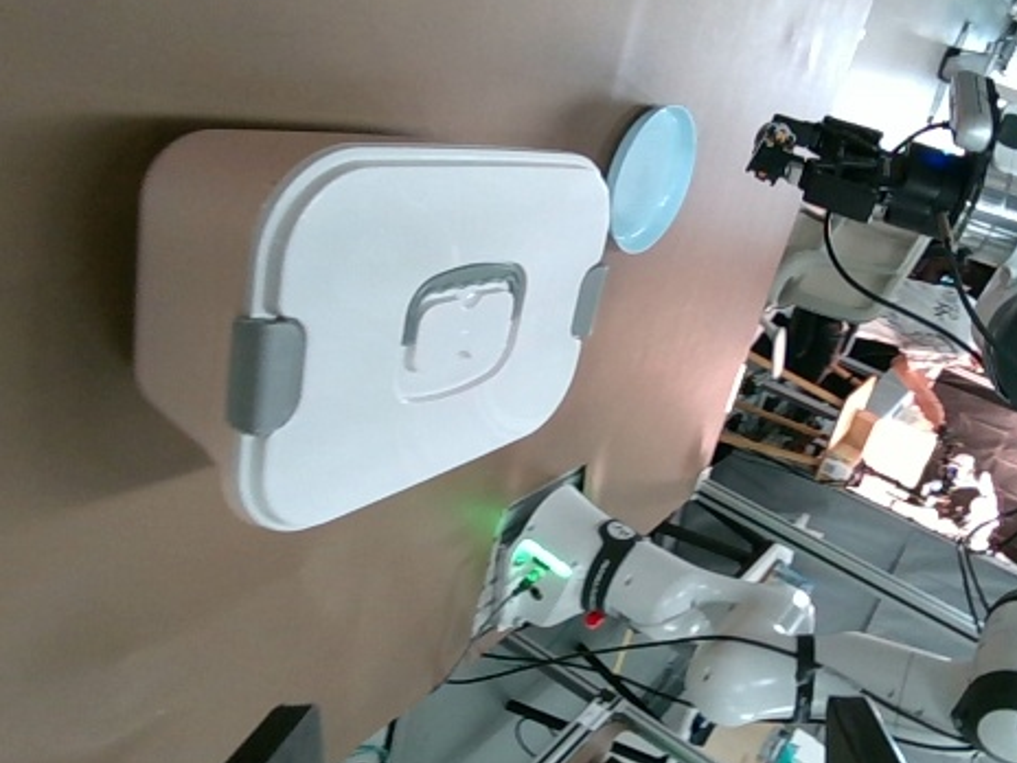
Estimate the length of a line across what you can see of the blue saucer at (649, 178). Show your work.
Actual size ≈ 17.6 cm
Edge pixels: (624, 250), (672, 106)
Size in pixels = √((672 − 624)² + (250 − 106)²) = 152 px
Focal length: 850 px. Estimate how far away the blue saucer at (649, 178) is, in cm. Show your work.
Distance from the camera = focal length × actual size / size in pixels = 850 × 17.6 / 152 = 98.4 cm
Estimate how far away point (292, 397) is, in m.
0.46
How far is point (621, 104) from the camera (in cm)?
91.3
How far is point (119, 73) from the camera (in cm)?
46.6
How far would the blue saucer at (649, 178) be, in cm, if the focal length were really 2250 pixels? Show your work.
Distance from the camera = focal length × actual size / size in pixels = 2250 × 17.6 / 152 = 260.5 cm
